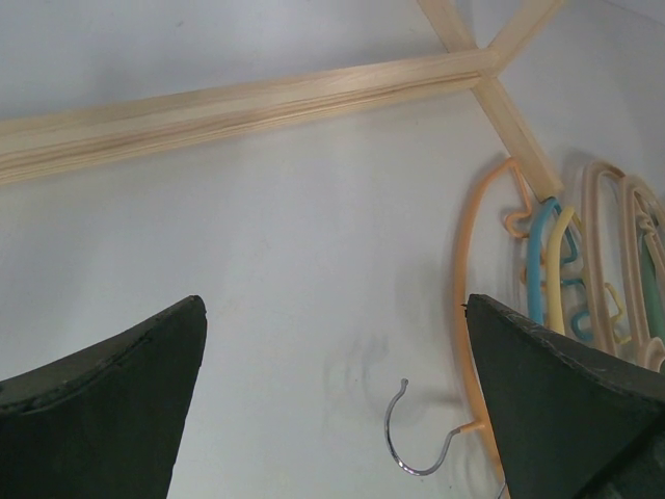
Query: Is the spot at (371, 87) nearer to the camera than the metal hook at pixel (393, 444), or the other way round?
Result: When the metal hook at pixel (393, 444) and the spot at (371, 87) are compared by distance to the camera, the closer is the metal hook at pixel (393, 444).
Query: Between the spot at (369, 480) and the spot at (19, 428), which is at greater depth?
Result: From the camera's viewpoint, the farther of the spot at (369, 480) and the spot at (19, 428) is the spot at (369, 480).
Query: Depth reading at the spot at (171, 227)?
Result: The camera is separated from the spot at (171, 227) by 29.3 centimeters.
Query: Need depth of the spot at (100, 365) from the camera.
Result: The photo places the spot at (100, 365) at a depth of 8.9 centimeters.
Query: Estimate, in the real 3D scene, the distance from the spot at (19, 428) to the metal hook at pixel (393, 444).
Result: The distance from the spot at (19, 428) to the metal hook at pixel (393, 444) is 25.8 centimeters.
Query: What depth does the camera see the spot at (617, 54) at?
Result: The depth at the spot at (617, 54) is 56.5 centimeters.
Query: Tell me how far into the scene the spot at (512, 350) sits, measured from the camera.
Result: The camera's distance to the spot at (512, 350) comes out to 11.0 centimeters.
